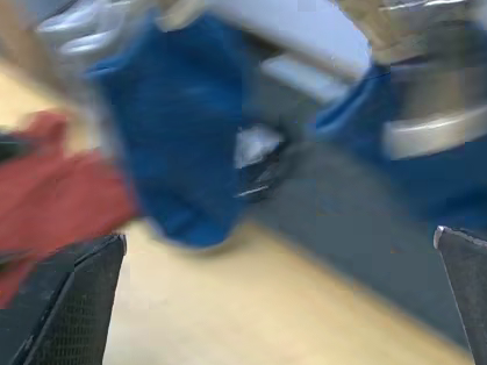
<question>Planning a pinch grasp on the blue knit at <152, 78>: how wide is it?</question>
<answer>Around 8.6 centimeters across.</answer>
